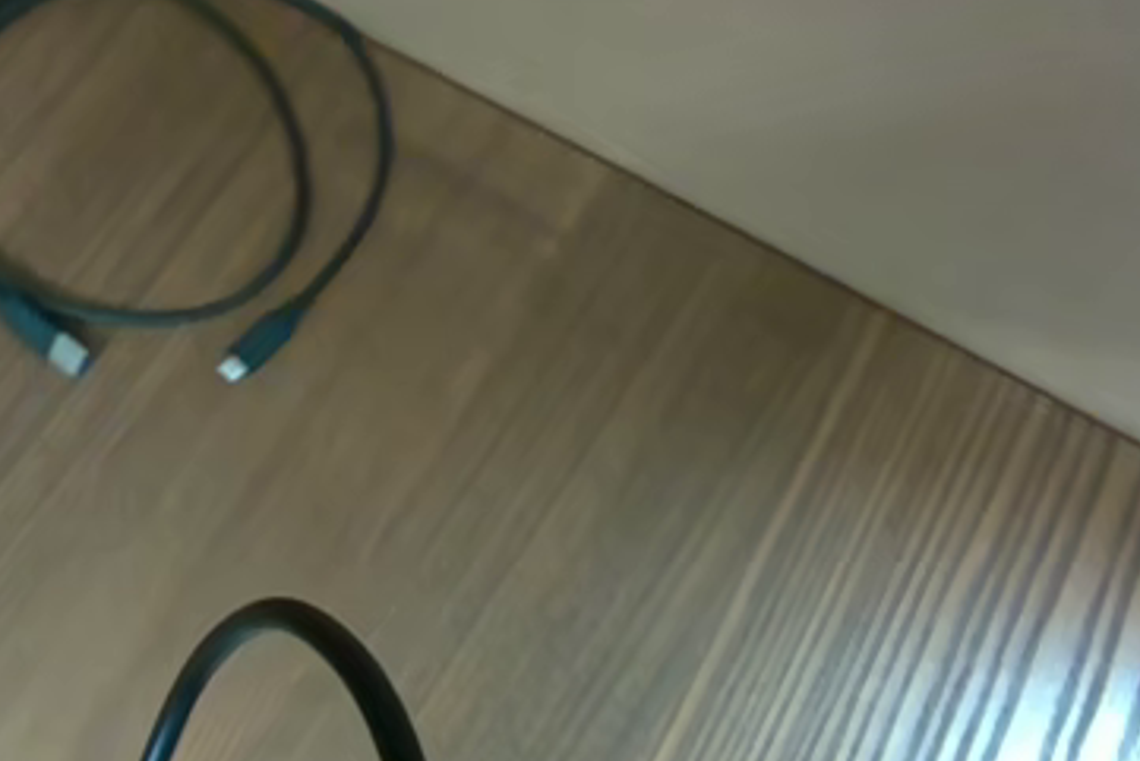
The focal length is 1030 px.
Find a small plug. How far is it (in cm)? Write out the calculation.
Location: (270, 333)
Edge pixels: (224, 378), (295, 307)
Size in the image = √((295 − 224)² + (378 − 307)²) = 100 px
True size ≈ 3.8 cm
Distance = focal length × true size ÷ size in the image = 1030 × 3.8 ÷ 100 = 39.1 cm
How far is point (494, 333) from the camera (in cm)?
39.0
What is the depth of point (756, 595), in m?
0.369
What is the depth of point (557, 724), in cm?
35.7
